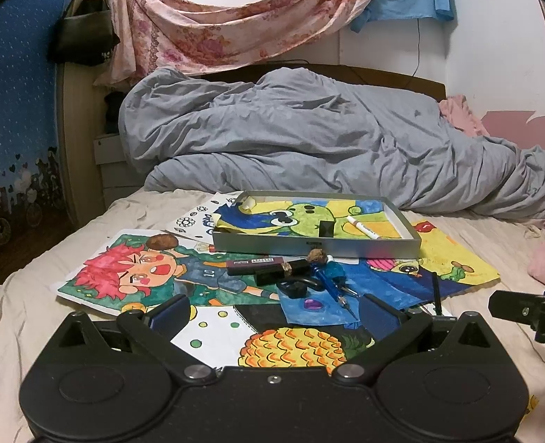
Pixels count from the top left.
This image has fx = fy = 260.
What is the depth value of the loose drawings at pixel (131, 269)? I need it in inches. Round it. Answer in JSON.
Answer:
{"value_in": 14}
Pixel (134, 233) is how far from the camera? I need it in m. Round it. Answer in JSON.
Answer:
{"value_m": 0.49}
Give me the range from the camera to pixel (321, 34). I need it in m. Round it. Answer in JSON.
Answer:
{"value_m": 1.09}
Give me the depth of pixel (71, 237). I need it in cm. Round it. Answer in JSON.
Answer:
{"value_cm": 47}
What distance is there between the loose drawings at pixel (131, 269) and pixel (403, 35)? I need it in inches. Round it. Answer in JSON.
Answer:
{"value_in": 69}
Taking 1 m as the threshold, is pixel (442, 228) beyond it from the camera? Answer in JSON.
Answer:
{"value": false}
